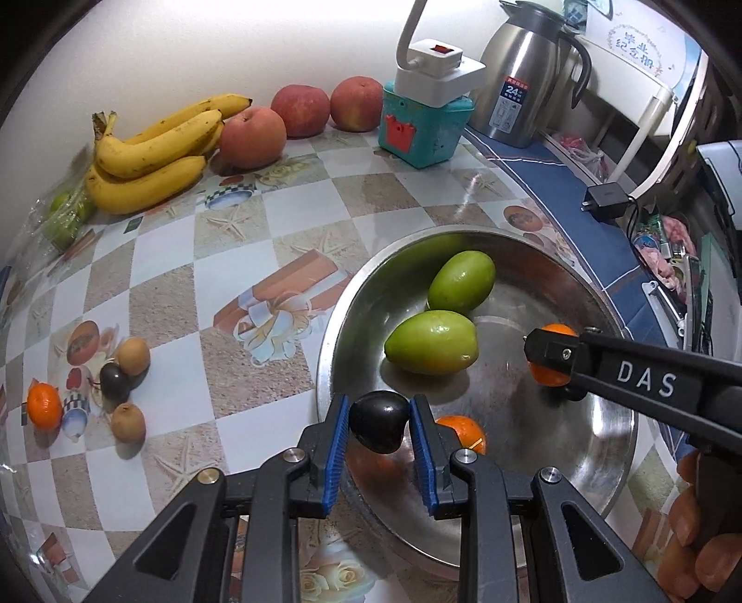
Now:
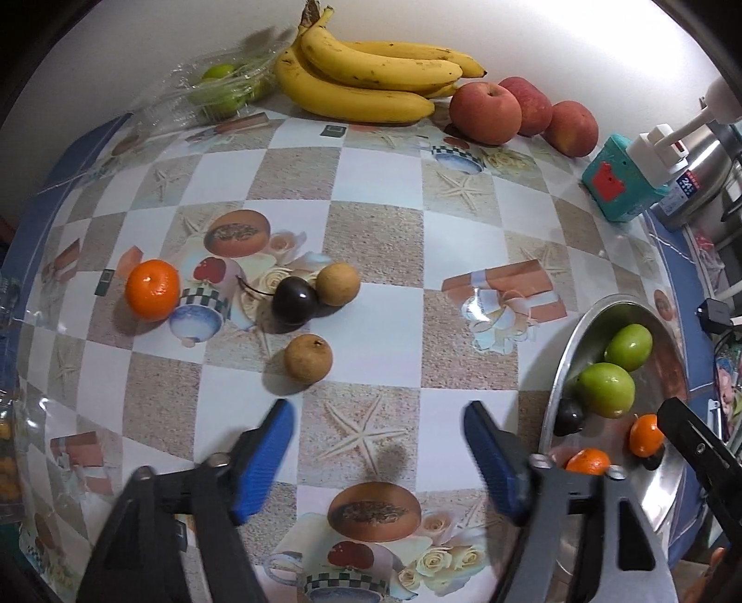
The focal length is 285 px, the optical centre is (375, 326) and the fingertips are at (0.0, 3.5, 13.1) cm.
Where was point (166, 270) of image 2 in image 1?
[46, 389]
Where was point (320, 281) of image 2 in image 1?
[119, 360]
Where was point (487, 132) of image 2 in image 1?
[251, 156]
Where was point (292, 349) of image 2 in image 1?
[113, 420]
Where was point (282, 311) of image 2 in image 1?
[106, 392]
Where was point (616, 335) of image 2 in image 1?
[436, 276]
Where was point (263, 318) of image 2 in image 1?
[106, 403]
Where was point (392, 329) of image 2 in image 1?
[182, 376]
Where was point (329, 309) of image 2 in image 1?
[137, 378]
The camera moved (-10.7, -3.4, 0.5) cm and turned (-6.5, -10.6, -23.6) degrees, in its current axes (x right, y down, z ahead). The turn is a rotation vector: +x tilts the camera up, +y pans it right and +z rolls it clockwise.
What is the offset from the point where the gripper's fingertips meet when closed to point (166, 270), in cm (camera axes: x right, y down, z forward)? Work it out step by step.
Same point in image 1: (46, 389)
Lens distortion: too large to triangulate
Depth ≈ 14.1 cm
Right of the camera ≈ -13.1 cm
Down from the camera ≈ -3.5 cm
Offset = (right, down, depth) - fingertips = (-13.1, -3.5, 14.1) - (0.0, 3.5, 13.1) = (-13.1, -7.0, 1.0) cm
Is that point where the fingertips would close? no
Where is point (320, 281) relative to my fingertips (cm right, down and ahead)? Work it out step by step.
Same point in image 1: (119, 360)
Lens distortion: too large to triangulate
Depth ≈ 15.2 cm
Right of the camera = (x - centre x) × depth / focal length = (320 - 375) × 15.2 / 285 = -2.9 cm
Down from the camera = (y - centre y) × depth / focal length = (281 - 326) × 15.2 / 285 = -2.4 cm
Offset = (right, down, depth) - fingertips = (-2.9, -2.4, 15.2) - (0.0, 3.5, 13.1) = (-2.9, -5.9, 2.1) cm
Is that point where the fingertips would close? no
